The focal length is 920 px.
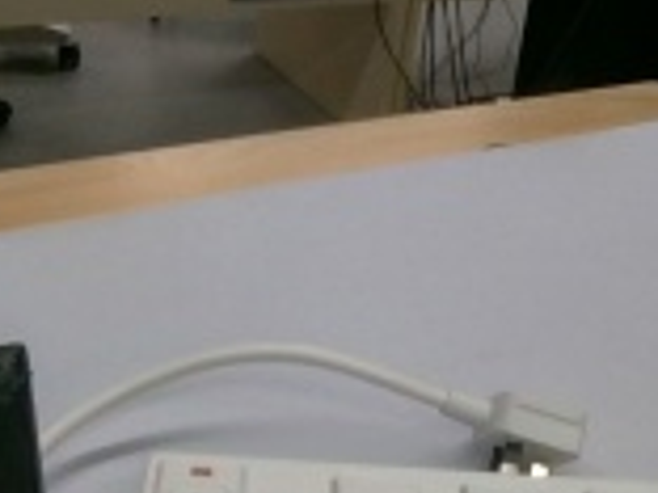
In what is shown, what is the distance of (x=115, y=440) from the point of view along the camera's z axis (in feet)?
1.114

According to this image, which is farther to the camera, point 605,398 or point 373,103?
point 373,103

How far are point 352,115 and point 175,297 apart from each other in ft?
5.301

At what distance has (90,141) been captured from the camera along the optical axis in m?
1.843

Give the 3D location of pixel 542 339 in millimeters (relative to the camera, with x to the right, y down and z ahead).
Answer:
(101, 44, 427)

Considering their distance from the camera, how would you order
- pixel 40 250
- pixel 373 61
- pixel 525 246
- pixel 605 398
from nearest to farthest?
pixel 605 398 < pixel 40 250 < pixel 525 246 < pixel 373 61

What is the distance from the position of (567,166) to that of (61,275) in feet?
1.091

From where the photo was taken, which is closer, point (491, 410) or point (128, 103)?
point (491, 410)

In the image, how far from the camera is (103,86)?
2.074 meters

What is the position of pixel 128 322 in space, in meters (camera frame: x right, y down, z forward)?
(-0.087, 0.034, 0.401)

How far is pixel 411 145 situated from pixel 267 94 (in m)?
1.544

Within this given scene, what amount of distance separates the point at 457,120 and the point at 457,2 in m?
1.288

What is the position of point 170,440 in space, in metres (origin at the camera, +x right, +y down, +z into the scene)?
(-0.060, 0.074, 0.343)

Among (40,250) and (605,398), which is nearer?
(605,398)

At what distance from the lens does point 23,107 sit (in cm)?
194.1

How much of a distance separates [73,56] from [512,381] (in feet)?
6.346

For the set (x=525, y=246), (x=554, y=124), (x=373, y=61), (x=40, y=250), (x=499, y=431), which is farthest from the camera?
(x=373, y=61)

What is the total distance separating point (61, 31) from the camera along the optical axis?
213.0 centimetres

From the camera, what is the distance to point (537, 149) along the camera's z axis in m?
0.610

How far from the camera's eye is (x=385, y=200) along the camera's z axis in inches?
20.56

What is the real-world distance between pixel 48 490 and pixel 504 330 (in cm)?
21.9

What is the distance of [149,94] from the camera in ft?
6.759

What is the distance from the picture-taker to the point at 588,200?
558 mm
